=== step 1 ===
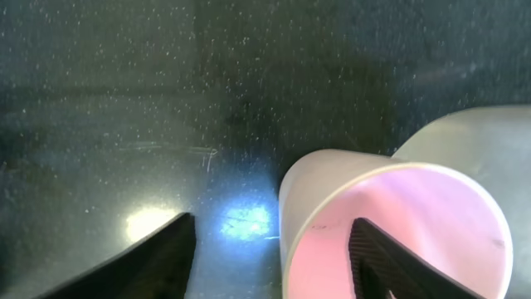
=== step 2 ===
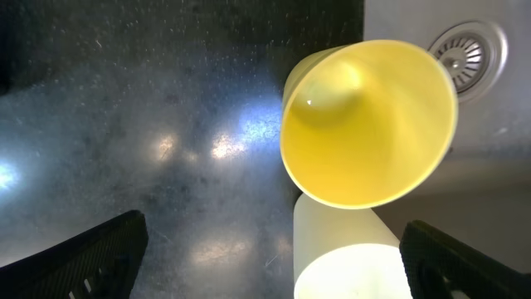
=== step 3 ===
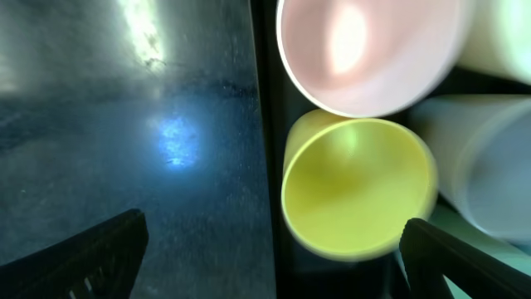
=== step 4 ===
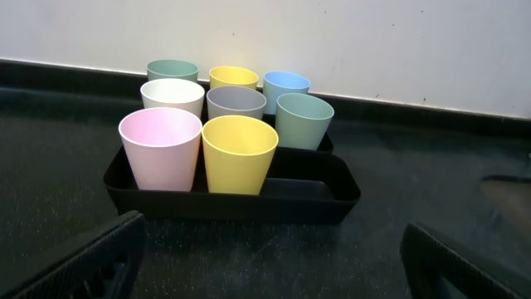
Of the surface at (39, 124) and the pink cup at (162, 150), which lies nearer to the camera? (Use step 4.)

the pink cup at (162, 150)

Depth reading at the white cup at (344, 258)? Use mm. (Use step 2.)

144 millimeters

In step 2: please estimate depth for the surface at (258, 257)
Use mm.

241 millimeters

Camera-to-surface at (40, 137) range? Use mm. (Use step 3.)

201 millimeters

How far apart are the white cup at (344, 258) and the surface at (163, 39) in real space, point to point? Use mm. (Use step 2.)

165 millimeters

